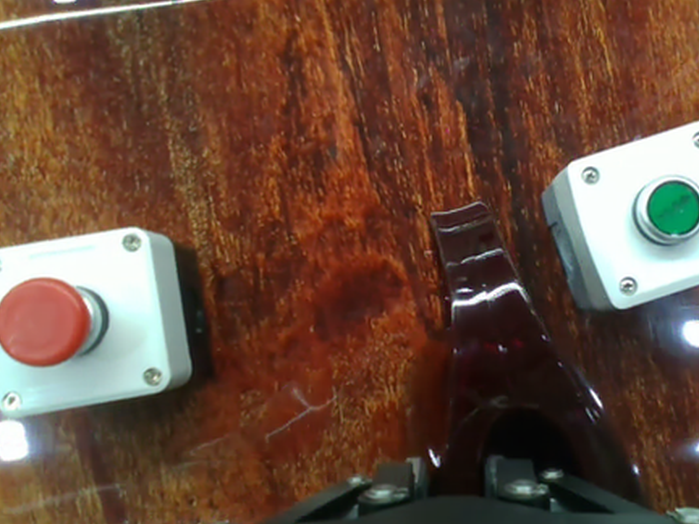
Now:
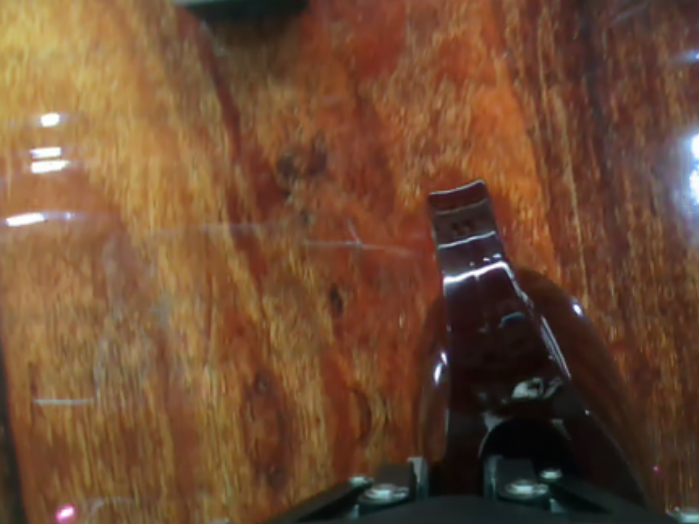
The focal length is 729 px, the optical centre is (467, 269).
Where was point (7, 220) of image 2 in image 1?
out of view
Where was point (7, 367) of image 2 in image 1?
out of view
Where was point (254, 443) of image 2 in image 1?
out of view
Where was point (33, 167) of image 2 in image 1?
out of view
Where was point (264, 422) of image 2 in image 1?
out of view
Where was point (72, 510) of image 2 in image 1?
out of view
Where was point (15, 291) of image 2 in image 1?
out of view
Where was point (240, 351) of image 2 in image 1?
out of view
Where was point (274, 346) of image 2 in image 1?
out of view
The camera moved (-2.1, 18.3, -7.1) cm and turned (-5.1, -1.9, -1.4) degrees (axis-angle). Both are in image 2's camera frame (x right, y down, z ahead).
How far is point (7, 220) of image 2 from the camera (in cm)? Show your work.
Same point in image 1: out of view, so can't triangulate
Estimated depth ≈ 45.3 cm
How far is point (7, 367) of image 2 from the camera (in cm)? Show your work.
Same point in image 1: out of view, so can't triangulate
Estimated depth ≈ 45.6 cm
